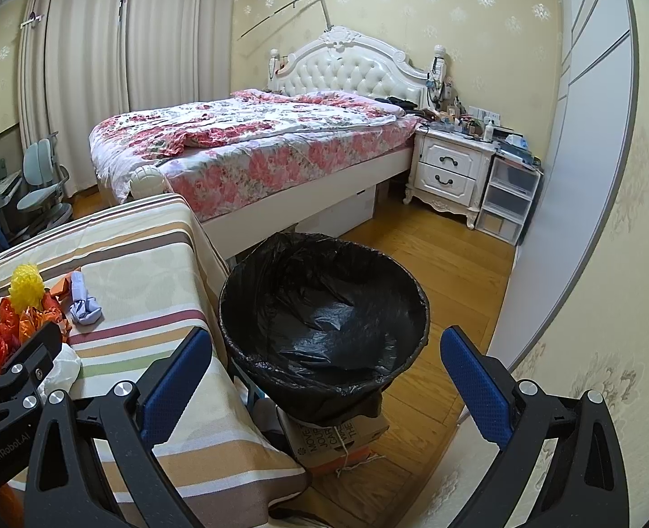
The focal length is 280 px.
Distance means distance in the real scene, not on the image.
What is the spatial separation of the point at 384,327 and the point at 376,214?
4.630 ft

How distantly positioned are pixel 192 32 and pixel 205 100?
85.8 cm

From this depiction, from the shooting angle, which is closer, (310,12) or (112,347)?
(112,347)

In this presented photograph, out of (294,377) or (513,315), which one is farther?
(513,315)

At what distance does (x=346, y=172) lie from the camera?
1.228 metres

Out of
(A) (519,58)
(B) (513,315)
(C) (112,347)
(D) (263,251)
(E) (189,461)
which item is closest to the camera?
(E) (189,461)

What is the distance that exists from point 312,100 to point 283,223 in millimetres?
1248

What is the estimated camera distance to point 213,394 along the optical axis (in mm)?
175

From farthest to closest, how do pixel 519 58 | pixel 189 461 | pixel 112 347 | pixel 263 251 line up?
pixel 519 58 > pixel 263 251 > pixel 112 347 > pixel 189 461

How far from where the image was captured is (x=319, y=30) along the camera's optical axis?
6.400ft

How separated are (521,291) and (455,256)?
0.628 meters

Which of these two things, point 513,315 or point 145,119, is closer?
point 513,315

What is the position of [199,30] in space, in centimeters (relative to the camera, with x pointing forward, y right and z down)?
(198.2, -137.4, -251.4)

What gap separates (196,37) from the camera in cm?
201.2

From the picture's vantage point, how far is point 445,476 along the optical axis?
0.423 m

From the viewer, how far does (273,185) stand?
3.055 ft

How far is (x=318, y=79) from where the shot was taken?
7.059ft

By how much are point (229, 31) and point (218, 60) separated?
0.406m

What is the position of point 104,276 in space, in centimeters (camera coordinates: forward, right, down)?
(25.1, -25.7, 1.8)

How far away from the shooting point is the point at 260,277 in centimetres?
41.3

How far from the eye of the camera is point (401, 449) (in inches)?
25.07

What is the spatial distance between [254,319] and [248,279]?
0.059m

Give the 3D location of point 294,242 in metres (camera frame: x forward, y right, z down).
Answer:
(0.435, -0.047, -0.033)
